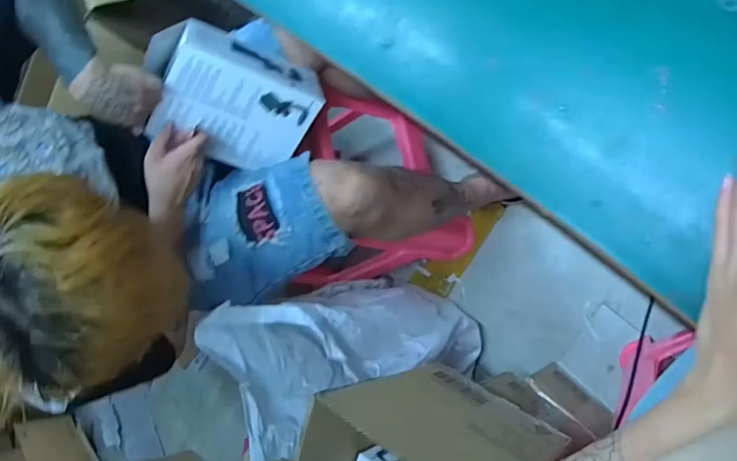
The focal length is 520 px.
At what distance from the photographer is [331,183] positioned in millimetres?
702

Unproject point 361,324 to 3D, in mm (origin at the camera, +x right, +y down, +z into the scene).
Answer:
(-13, 151, 825)

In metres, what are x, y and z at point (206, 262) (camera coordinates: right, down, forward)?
(-0.245, 0.045, 0.742)

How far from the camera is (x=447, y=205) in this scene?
86.3cm

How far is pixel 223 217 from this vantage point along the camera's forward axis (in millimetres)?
748

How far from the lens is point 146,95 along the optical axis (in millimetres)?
615

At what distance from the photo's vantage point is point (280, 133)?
2.484 ft

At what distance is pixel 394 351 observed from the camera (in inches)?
32.66

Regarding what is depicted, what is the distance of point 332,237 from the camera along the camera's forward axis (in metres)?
0.718

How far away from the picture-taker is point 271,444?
0.753 m

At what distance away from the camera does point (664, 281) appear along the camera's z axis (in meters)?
0.265

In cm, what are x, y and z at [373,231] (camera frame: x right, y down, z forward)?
(0.8, 0.1, 77.2)
